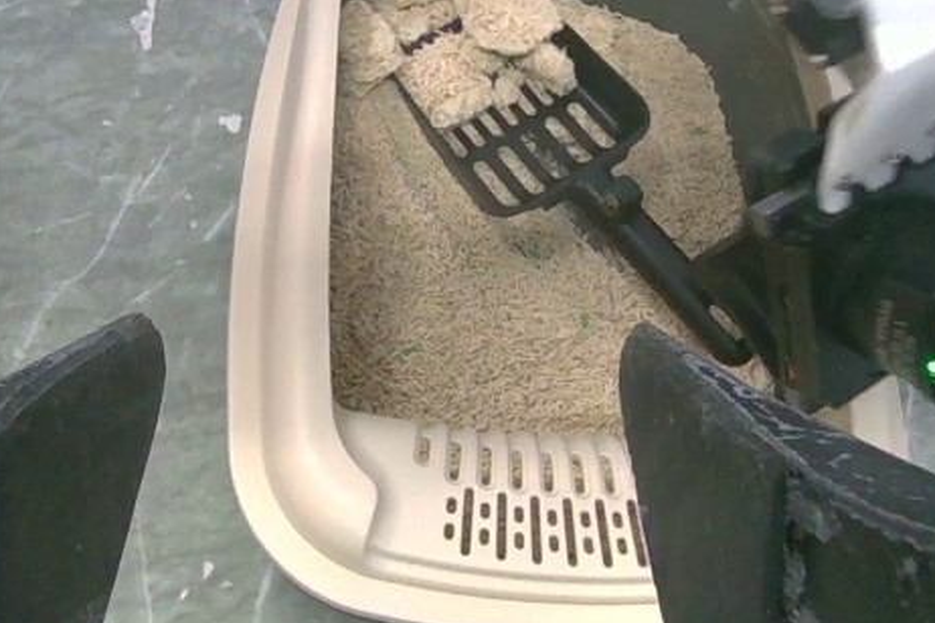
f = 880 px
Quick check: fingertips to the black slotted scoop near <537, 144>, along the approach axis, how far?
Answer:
About 0.237 metres along the axis.
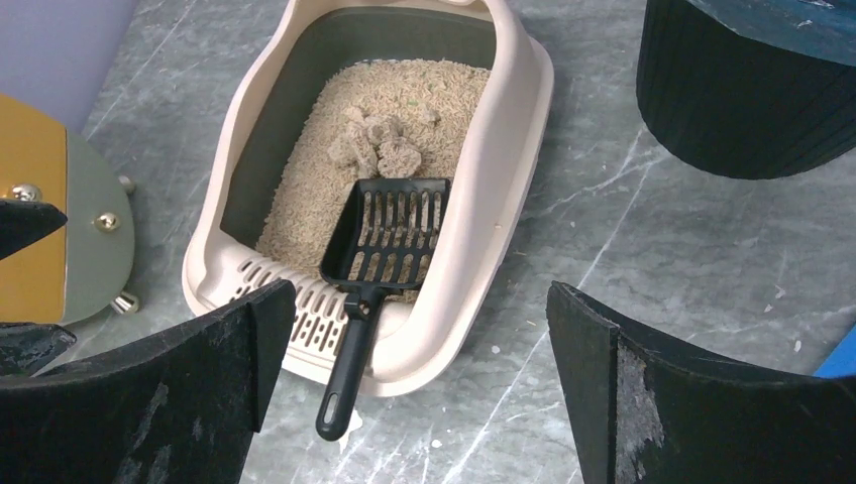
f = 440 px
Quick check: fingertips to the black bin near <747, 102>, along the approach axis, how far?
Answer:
About 0.160 metres along the axis.
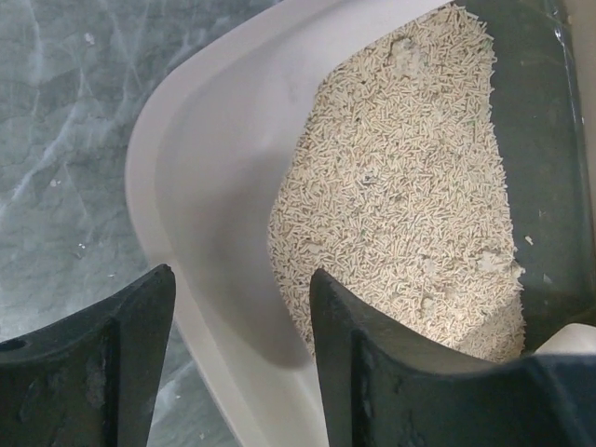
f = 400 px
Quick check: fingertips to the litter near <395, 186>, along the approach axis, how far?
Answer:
About 0.109 metres along the axis.
